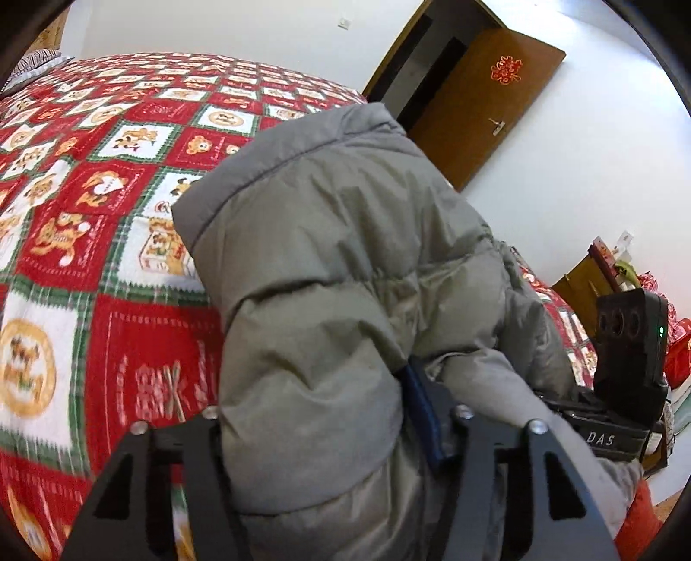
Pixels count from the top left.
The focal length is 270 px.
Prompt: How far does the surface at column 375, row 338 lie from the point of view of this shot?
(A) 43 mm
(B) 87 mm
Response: B

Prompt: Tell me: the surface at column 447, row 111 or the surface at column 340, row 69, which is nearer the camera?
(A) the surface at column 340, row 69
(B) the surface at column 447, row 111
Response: A

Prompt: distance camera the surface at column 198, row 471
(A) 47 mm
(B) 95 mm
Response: A

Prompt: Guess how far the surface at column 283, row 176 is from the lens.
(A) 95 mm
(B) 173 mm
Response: A

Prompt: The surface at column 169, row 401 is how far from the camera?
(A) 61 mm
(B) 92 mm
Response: B

